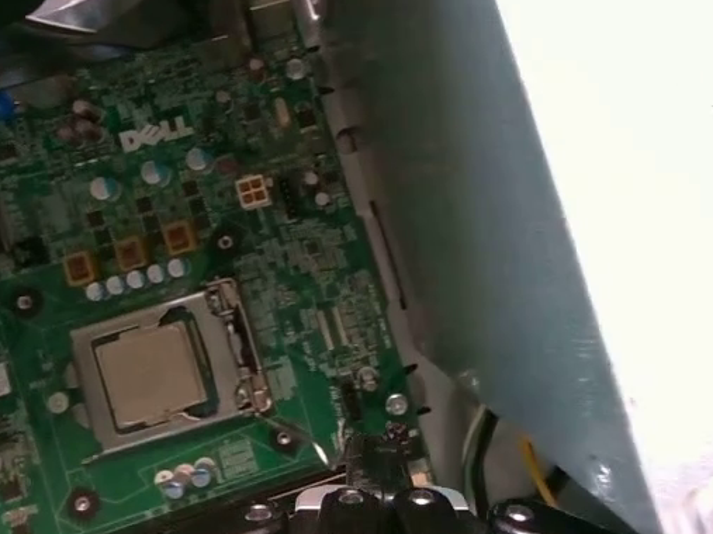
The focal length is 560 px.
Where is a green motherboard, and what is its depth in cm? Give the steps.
Position in the image: (145, 330)
Edges: (43, 102), (164, 515)
Apparent size = sqrt((164 - 43)^2 + (515 - 102)^2) = 430 px
Real size ≈ 15.7 cm
Distance from the camera = focal length * real size / apparent size = 560 * 15.7 / 430 = 20.4 cm
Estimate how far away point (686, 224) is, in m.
0.072
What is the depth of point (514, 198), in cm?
8.6
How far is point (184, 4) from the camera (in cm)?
14.4
